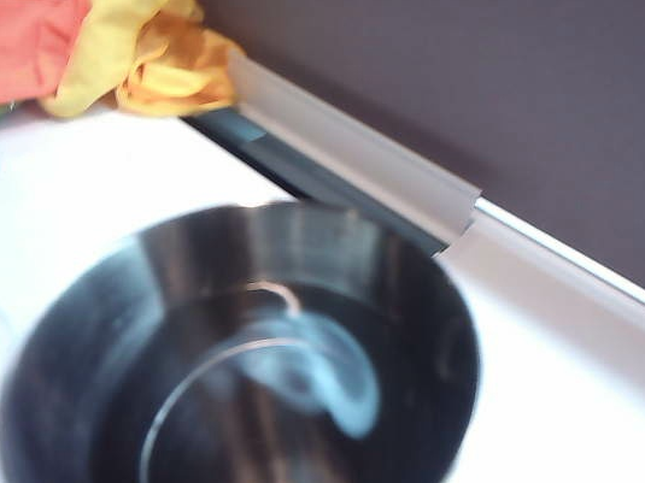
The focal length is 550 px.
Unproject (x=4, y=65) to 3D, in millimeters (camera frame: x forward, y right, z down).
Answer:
(599, -338, -188)

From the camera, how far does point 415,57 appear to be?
525 millimetres

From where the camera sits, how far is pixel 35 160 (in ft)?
1.888

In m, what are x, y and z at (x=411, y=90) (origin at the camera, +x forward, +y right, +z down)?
(0.547, 0.090, -0.153)

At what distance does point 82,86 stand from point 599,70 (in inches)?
20.45

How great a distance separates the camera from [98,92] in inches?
24.64

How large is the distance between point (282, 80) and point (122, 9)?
0.186 m

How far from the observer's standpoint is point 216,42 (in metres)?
0.703

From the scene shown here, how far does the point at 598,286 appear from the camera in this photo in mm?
513

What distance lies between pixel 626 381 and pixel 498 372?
10.7 cm

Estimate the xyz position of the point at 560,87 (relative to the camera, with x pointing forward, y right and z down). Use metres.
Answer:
(0.441, 0.196, -0.127)

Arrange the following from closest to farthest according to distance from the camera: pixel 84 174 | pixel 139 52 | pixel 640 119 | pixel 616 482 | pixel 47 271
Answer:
pixel 616 482
pixel 640 119
pixel 47 271
pixel 84 174
pixel 139 52

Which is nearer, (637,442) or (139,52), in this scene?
(637,442)

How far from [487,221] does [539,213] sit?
0.204 feet

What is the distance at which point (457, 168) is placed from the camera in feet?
1.819

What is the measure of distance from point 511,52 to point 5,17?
1.747 feet

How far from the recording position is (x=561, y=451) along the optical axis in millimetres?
390

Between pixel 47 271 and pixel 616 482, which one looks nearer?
pixel 616 482

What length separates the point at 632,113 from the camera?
411 millimetres

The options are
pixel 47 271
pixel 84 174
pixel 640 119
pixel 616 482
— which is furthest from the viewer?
pixel 84 174

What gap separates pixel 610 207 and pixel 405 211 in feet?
0.638

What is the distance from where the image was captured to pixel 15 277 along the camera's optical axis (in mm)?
462

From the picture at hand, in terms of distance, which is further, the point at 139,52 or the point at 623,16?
the point at 139,52
